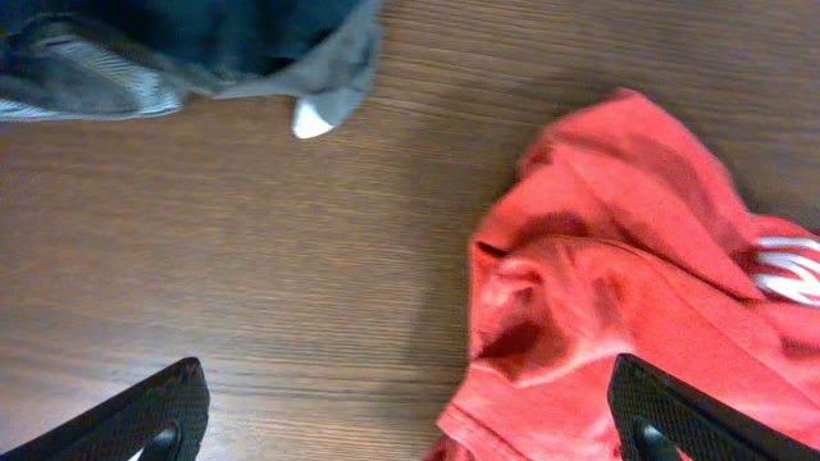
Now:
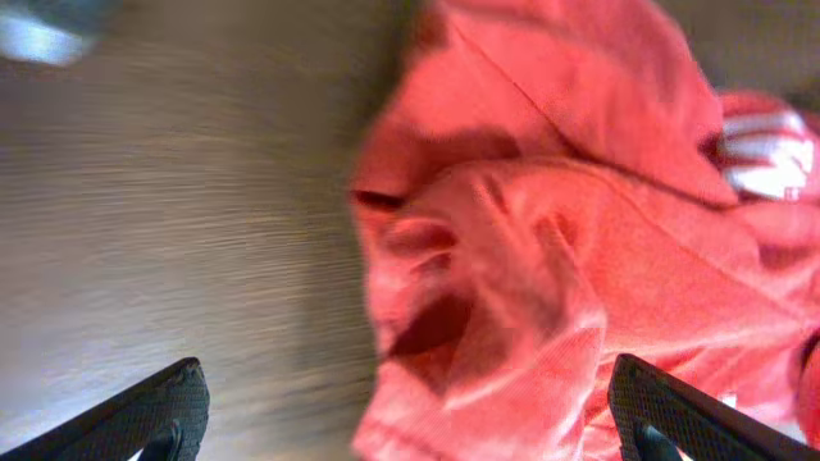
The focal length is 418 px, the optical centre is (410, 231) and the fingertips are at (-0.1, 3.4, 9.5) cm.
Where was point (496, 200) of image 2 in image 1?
[570, 258]
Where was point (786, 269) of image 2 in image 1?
[802, 360]
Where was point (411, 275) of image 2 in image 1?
[507, 301]
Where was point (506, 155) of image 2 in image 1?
[581, 235]
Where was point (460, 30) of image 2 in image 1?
[562, 155]
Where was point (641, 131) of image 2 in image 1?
[682, 234]
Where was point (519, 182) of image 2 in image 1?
[587, 251]
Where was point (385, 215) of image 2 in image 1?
[492, 260]
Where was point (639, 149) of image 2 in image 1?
[680, 246]
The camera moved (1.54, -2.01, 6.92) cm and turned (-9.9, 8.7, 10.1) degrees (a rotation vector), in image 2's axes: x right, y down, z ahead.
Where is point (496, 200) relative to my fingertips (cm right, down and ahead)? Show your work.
In image 1: (570, 258)
Lens distortion: small
With the camera's turn undone = (570, 258) rotated by (9.9, -8.7, -10.1) degrees = (498, 164)
Parallax in y = 164 − 200 = -36 px
Pixels from centre = 164 − 231 = -67 px
Depth = (focal length × move down − pixels from centre × move ahead) / parallax = (418 × (-2.01) − (-67) × 6.92) / (-36) = (-840.18 − (-463.64)) / (-36) = -376.54 / (-36) = 10.5 cm
Right of the camera = (x − centre x) × depth / focal length = (496 − 410) × 10.5 / 418 = 2.2 cm
Down from the camera = (y − centre y) × depth / focal length = (200 − 231) × 10.5 / 418 = -0.8 cm
Offset = (right, down, depth) − fingertips = (2.2, -0.8, 10.5) − (-0.1, 3.4, 9.5) = (2.3, -4.2, 1.0) cm
Would the fingertips close on that exact spot? no
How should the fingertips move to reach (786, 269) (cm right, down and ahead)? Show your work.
In image 1: (802, 360)
Lens distortion: small
With the camera's turn undone = (802, 360) rotated by (9.9, -8.7, -10.1) degrees = (698, 219)
Parallax in x = 698 − 786 = -88 px
Pixels from centre = 698 − 410 = 288 px
Depth = (focal length × move right − pixels from centre × move ahead) / parallax = (418 × 1.54 − 288 × 6.92) / (-88) = (643.72 − 1992.96) / (-88) = -1349.24 / (-88) = 15.3 cm
Right of the camera = (x − centre x) × depth / focal length = (786 − 410) × 15.3 / 418 = 13.8 cm
Down from the camera = (y − centre y) × depth / focal length = (269 − 231) × 15.3 / 418 = 1.4 cm
Offset = (right, down, depth) − fingertips = (13.8, 1.4, 15.3) − (-0.1, 3.4, 9.5) = (13.9, -2.0, 5.8) cm
Would the fingertips close on that exact spot? no
